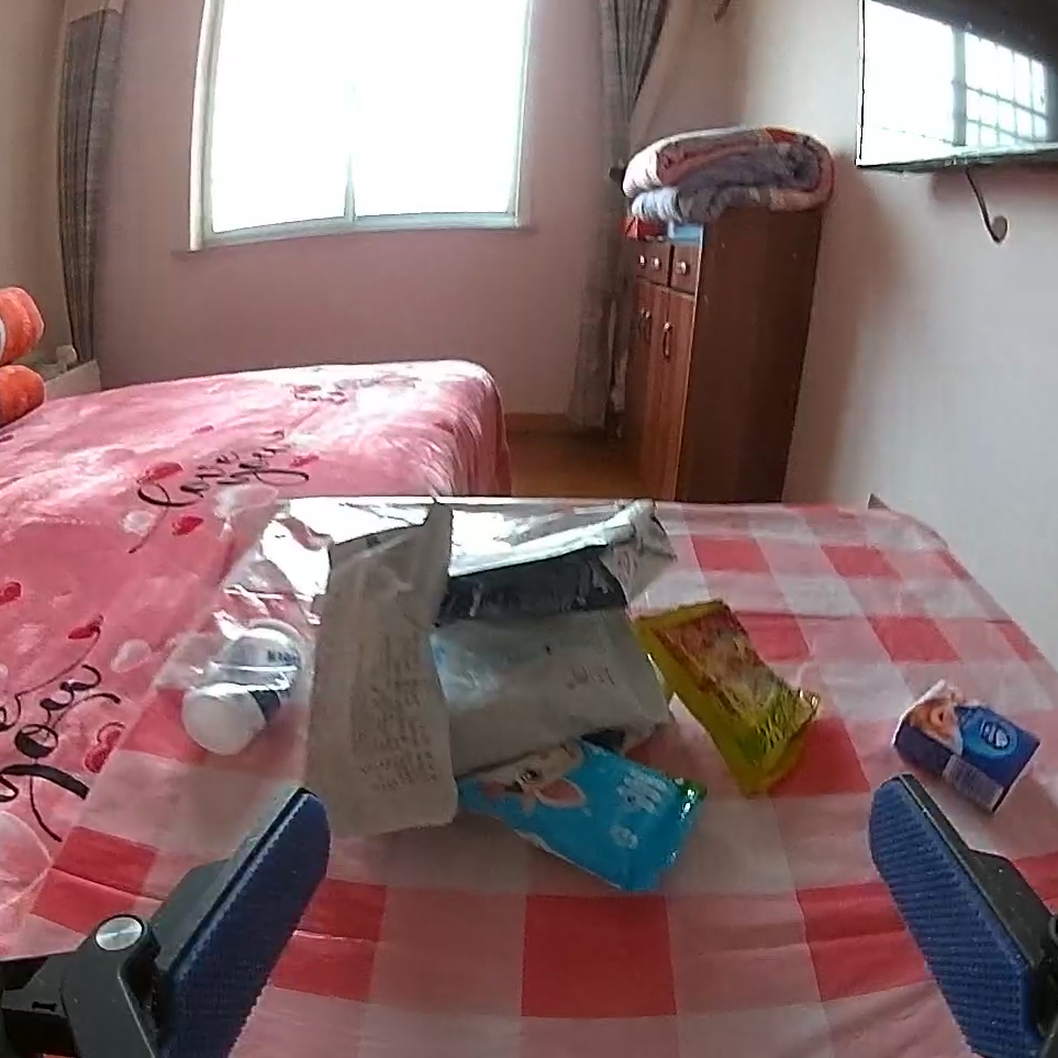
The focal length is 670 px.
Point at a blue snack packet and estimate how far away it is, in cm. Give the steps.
Pixel: (592, 806)
Edge pixels: (506, 764), (680, 847)
Apparent size = sqrt((680 - 506)^2 + (847 - 764)^2) = 193 px
Actual size: about 8.1 cm
Distance = focal length * actual size / apparent size = 670 * 8.1 / 193 = 28.1 cm
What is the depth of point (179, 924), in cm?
6.6
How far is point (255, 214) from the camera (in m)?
2.239
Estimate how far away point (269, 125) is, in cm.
203.7
